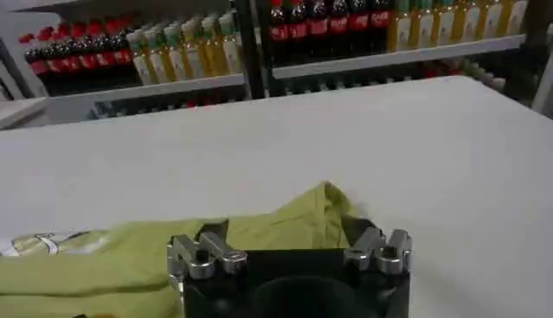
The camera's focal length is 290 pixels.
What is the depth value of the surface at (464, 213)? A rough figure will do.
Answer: 29 cm
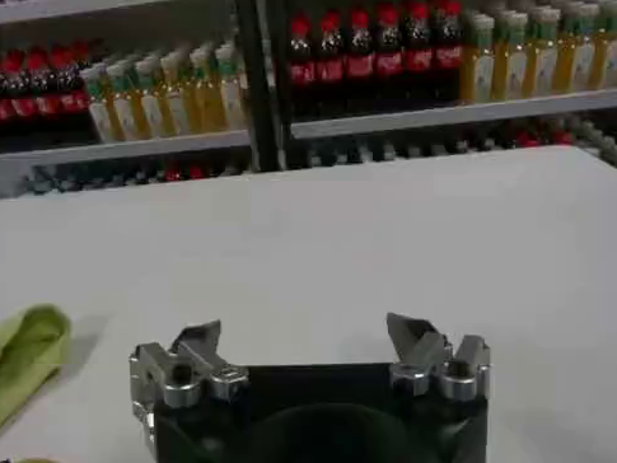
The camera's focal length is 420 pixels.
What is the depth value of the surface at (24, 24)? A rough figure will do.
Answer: 130 cm
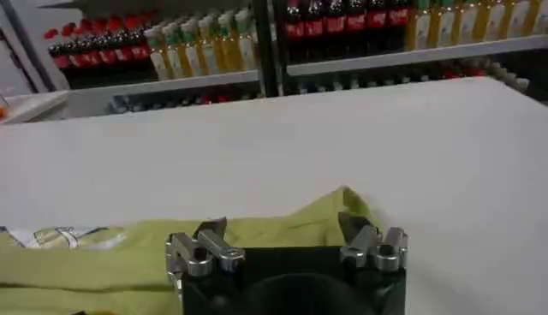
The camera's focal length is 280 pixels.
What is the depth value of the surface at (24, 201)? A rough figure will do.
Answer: 41 cm
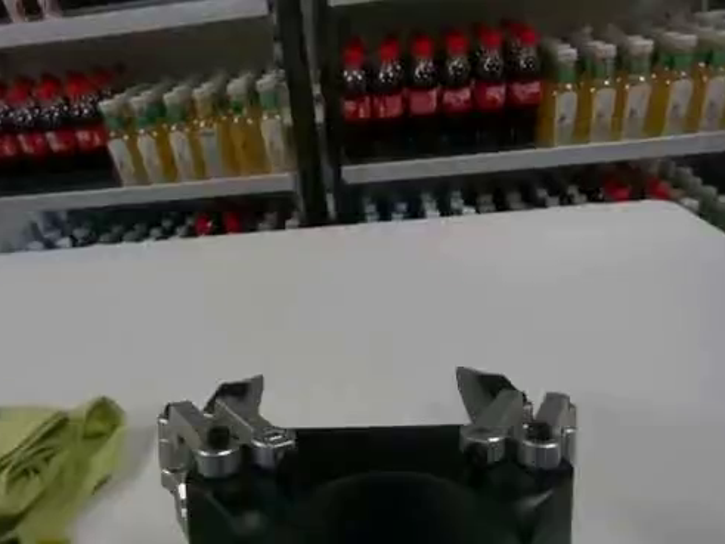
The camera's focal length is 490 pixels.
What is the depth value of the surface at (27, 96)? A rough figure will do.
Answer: 111 cm
